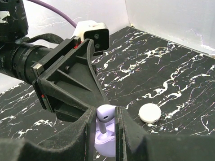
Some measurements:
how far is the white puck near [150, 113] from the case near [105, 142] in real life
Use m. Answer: Approx. 0.232 metres
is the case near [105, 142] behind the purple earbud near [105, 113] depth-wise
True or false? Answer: True
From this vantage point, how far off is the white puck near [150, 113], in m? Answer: Approx. 0.390 metres
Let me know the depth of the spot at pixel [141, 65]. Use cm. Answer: Approx. 55.5 centimetres
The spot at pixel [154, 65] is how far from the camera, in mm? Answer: Approx. 541 millimetres
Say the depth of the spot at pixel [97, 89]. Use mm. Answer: Approx. 205 millimetres
